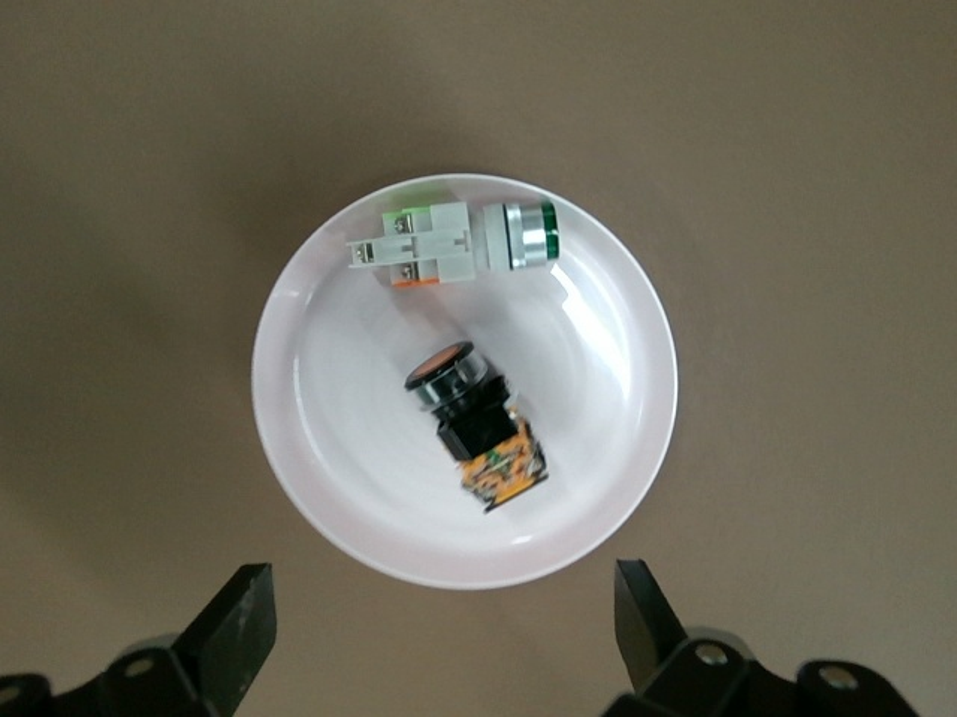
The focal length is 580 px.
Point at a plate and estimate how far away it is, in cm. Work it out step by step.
Location: (576, 332)
Endpoints: (253, 381), (676, 381)
Apparent size = 676 - 253 = 423 px
True size ≈ 18.4 cm
Distance = focal length × true size / apparent size = 580 × 18.4 / 423 = 25.2 cm
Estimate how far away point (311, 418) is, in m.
0.27
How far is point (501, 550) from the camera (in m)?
0.27
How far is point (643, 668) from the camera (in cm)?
12.0
